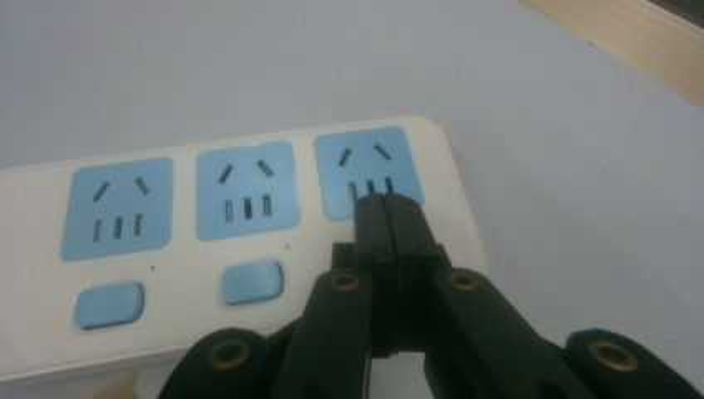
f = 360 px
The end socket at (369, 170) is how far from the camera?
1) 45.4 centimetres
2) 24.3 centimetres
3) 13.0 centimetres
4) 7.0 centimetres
3)

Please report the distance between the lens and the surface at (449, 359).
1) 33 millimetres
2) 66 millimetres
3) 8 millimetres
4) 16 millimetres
2)

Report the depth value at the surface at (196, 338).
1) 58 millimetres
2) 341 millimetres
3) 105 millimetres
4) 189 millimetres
3)

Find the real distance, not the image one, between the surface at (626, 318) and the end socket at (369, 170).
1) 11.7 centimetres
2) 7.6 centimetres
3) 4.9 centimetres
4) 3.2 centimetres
1)

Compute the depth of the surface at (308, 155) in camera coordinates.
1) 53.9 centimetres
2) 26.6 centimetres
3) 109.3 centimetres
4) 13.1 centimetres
4)

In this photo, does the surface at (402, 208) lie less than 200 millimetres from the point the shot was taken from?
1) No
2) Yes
2)

